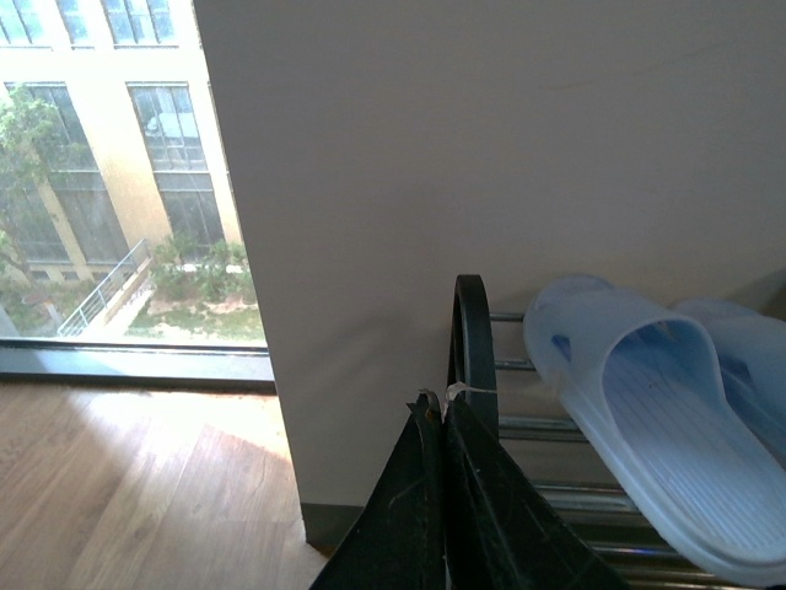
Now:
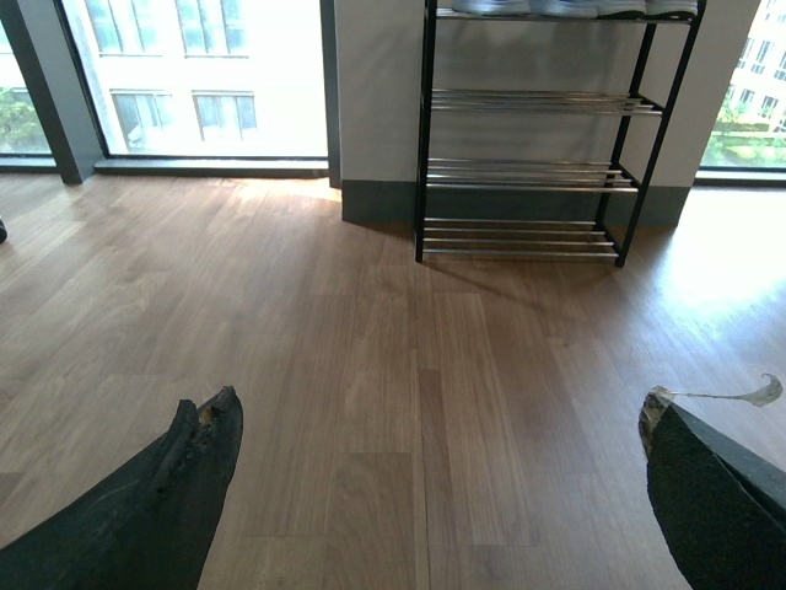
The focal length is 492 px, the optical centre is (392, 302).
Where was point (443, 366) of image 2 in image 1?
hidden
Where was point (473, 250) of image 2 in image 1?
hidden
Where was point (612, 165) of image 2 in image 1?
hidden
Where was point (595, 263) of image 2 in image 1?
hidden
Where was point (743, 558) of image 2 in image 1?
on the gripper
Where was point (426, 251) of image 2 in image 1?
hidden
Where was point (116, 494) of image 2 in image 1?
on the gripper
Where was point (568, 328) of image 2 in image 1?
hidden
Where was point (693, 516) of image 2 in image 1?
on the gripper
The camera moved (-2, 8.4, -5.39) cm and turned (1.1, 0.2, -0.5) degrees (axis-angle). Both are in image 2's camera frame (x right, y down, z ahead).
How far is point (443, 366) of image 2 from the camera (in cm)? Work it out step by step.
Match in image 1: hidden, so can't triangulate
Depth ≈ 85.2 cm
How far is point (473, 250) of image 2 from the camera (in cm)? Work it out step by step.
Match in image 1: hidden, so can't triangulate
Depth ≈ 124.0 cm
